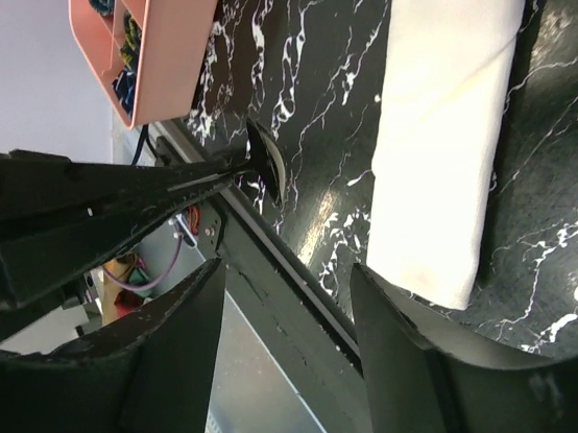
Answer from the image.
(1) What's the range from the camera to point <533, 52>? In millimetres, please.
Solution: 222 mm or so.
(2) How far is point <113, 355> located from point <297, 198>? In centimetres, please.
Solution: I'd say 35.7 cm.
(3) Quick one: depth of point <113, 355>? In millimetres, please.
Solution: I'd estimate 62 mm.
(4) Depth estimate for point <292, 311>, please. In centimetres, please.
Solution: Its depth is about 47.1 cm.
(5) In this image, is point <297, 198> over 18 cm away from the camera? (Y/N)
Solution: Y
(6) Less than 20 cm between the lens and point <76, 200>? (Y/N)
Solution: Y
